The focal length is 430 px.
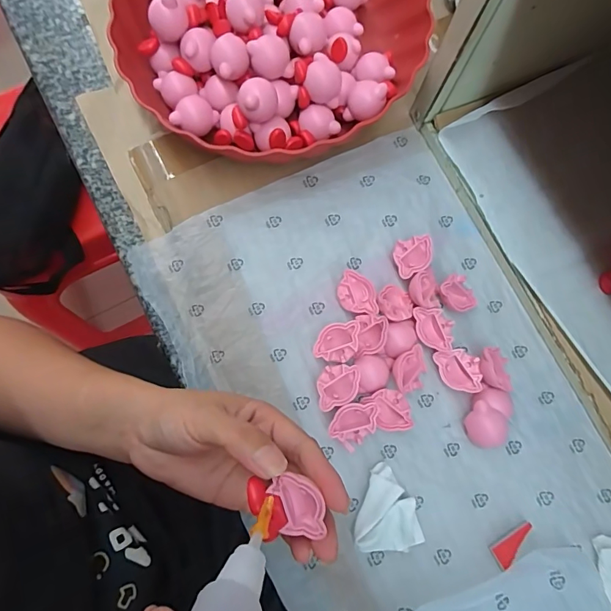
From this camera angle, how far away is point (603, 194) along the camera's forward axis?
0.347 m

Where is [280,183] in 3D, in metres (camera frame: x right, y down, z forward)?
(-0.020, -0.098, 0.348)

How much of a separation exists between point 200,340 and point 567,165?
12.57 inches

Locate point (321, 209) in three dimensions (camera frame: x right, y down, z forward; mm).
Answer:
(12, -75, 343)

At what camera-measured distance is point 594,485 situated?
0.311 metres

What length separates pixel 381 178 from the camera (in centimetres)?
35.6

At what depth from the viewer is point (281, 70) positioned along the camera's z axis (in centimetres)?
33.3

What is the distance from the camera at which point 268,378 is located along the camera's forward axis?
315 millimetres

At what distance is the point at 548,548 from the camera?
0.281 metres

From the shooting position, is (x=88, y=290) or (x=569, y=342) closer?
(x=569, y=342)

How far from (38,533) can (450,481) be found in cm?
26.1

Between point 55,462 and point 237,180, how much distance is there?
0.247 metres

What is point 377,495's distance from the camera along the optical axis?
28.9 cm

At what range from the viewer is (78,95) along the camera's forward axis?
36.7 cm

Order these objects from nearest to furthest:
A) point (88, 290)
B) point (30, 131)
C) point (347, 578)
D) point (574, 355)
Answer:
point (347, 578), point (574, 355), point (30, 131), point (88, 290)

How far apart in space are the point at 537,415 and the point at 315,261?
0.658ft

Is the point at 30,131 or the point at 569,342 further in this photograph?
the point at 30,131

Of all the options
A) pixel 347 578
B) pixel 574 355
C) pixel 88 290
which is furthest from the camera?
pixel 88 290

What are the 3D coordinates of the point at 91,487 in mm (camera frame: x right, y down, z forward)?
(-155, 132, 306)

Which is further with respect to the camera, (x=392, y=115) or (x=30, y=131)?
(x=30, y=131)

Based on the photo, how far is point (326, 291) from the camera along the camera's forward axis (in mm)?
329

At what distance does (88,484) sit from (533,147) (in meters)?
0.427

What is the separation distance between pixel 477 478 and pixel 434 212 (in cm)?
20.5
